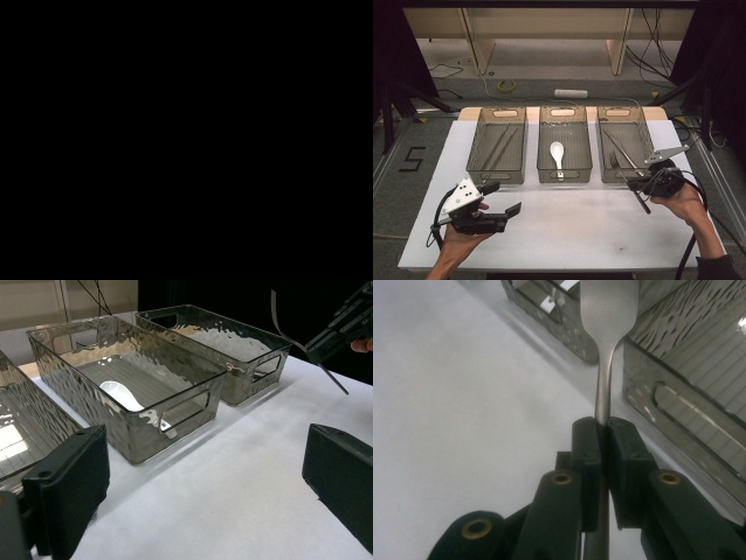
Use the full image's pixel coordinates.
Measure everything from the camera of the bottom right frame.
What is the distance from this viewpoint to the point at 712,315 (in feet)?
0.766

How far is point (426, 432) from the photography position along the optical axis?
244 millimetres

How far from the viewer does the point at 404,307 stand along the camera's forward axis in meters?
0.327

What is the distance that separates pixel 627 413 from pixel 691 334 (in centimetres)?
10.6

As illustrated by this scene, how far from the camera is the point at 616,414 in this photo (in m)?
0.216

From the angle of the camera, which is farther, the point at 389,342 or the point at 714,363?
the point at 389,342

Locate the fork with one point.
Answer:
(606,315)

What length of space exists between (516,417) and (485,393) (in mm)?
43

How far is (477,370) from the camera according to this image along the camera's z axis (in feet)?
0.868

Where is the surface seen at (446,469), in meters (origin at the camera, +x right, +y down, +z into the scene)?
(-0.096, 0.042, 0.224)

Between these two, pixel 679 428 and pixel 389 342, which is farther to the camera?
pixel 389 342

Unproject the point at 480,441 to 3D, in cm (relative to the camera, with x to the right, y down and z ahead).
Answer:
(-6.9, 1.9, 23.0)

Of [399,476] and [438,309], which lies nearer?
[399,476]

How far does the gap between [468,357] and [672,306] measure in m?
0.203

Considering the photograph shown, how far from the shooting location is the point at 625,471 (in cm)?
6.5

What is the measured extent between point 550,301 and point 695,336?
15.1 cm

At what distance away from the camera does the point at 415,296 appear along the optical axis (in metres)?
0.332

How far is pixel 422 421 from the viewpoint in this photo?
0.250 metres
